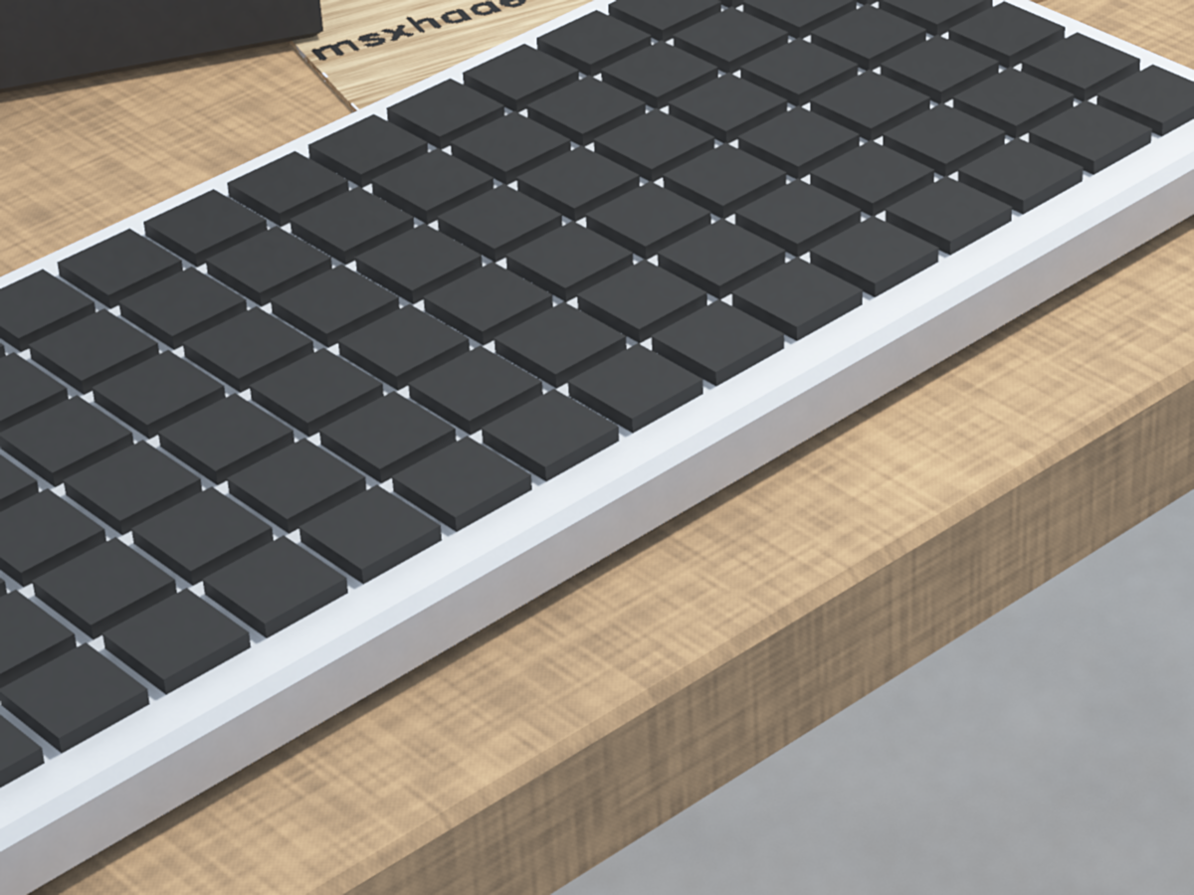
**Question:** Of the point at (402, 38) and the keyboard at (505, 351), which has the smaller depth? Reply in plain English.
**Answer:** The keyboard at (505, 351) sits closer.

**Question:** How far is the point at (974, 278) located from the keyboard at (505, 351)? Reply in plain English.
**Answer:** Somewhere around 8.4cm.

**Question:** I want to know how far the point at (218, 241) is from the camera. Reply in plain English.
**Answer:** Looks like 61.2cm.

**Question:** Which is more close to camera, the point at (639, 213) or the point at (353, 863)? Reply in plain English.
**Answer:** The point at (353, 863) is closer to the camera.

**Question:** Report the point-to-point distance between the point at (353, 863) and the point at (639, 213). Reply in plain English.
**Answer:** It comes to 15.8cm.

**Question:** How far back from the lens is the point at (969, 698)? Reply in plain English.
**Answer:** Roughly 156.4cm.

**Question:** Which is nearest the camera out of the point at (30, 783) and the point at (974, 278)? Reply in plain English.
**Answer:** The point at (30, 783) is closest.

